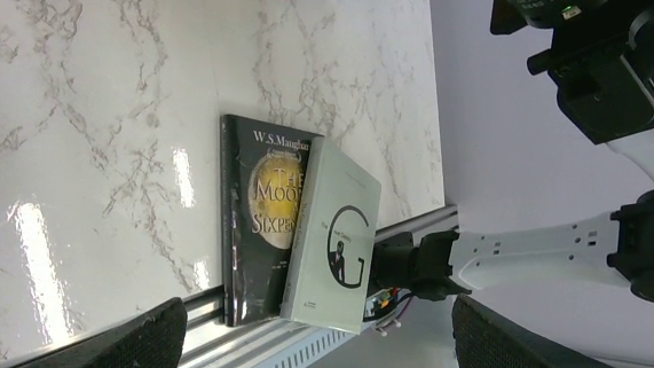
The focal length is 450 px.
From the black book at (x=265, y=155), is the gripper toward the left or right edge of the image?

right

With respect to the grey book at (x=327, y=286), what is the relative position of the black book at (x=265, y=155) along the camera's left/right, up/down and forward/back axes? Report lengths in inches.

2.7 left, then 5.7 up, then 2.1 back

